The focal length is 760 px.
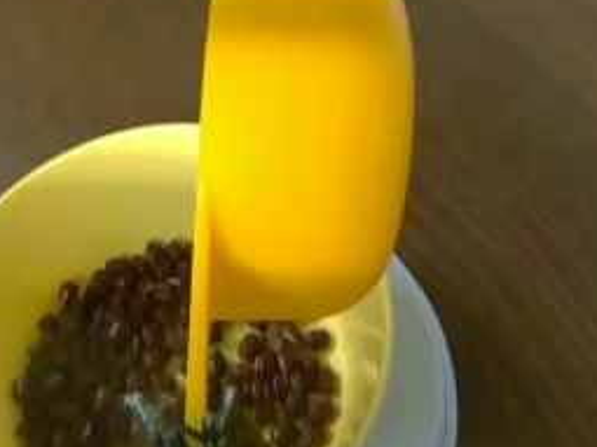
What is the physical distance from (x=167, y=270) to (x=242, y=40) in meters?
0.15

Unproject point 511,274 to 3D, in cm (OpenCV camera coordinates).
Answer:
(7.4, 1.8, 28.3)

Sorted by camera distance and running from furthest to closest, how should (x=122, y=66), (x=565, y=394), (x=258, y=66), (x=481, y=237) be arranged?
1. (x=122, y=66)
2. (x=481, y=237)
3. (x=565, y=394)
4. (x=258, y=66)

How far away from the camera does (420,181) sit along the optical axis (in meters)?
0.31

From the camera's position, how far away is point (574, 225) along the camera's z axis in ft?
0.96

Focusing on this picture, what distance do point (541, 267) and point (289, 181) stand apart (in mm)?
203

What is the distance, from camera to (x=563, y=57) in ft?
1.10

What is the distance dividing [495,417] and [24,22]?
0.29 metres

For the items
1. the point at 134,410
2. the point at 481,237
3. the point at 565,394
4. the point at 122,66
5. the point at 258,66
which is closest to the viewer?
the point at 258,66

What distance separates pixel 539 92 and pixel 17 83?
238mm

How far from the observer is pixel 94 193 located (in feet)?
0.74

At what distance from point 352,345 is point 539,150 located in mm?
137

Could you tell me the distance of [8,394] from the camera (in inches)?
8.36

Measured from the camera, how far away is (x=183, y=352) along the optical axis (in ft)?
0.73

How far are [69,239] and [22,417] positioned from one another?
0.05 m

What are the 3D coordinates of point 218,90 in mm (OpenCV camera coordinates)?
(-11, -17, 97)

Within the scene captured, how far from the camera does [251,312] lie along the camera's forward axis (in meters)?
0.11

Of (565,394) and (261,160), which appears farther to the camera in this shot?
(565,394)

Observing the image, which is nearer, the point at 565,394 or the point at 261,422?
the point at 261,422

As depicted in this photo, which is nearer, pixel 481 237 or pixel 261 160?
pixel 261 160

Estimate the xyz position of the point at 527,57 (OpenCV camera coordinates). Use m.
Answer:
(0.098, -0.072, 0.336)

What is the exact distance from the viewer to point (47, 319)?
0.23m

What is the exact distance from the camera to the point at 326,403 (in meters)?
0.21
